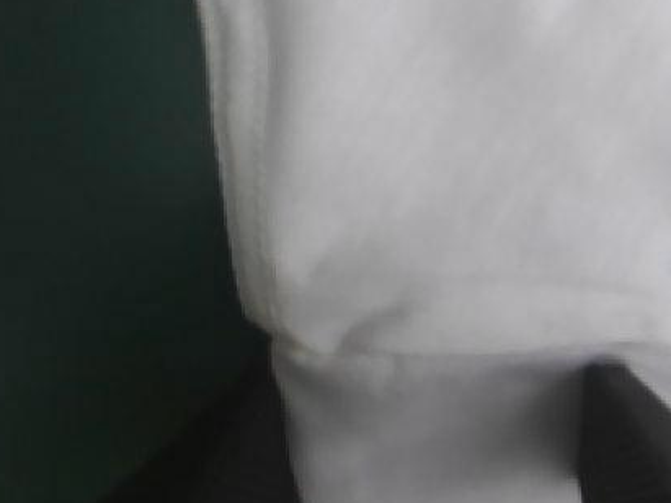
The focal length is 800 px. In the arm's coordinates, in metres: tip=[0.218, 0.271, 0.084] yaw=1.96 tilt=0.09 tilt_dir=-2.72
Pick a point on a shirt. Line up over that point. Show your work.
Shirt: at (586, 103)
Spot straight below the gripper: (430, 425)
Error right in the image ≈ 0.019 m
Error up in the image ≈ 0.051 m
Image right, in the arm's axes = (cos(yaw), sin(yaw)) = (cos(1.96), sin(1.96)) = (-0.379, 0.925)
Image up, in the arm's axes = (-sin(yaw), cos(yaw)) = (-0.925, -0.379)
Move = error right × image right + error up × image up = 0.019 × (-0.379, 0.925) + 0.051 × (-0.925, -0.379) = (-0.054, -0.002) m
Target = tip + move = (0.218, 0.271) + (-0.054, -0.002) = (0.164, 0.269) m
Distance to move = √((-0.054)² + (-0.002)²) = 0.054 m
Lined up to begin with (within 0.02 m)? 0.054 ≥ 0.02, so no
